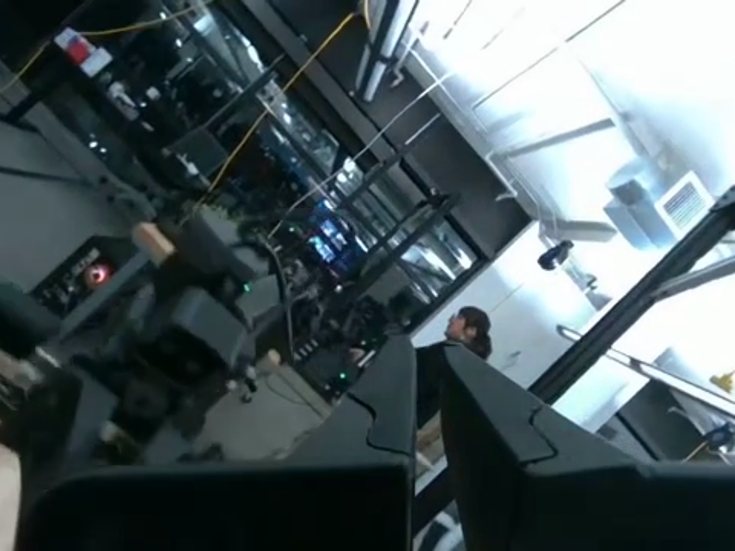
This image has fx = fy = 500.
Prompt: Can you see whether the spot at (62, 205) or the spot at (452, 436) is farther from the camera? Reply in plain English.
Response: I think the spot at (62, 205).

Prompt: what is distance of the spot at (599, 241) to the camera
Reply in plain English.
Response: Somewhere near 3.74 m.

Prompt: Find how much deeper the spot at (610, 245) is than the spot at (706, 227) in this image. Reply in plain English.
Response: 2.92 m.

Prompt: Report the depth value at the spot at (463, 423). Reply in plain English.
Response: Looks like 0.08 m.

